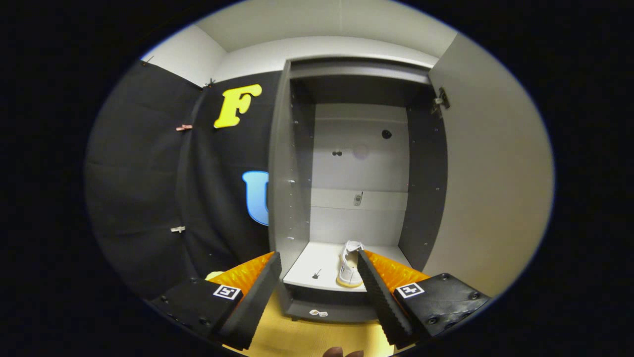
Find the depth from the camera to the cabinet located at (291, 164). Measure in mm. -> 380 mm.
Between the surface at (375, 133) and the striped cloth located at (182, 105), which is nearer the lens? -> This image doesn't seem to have a striped cloth in it.
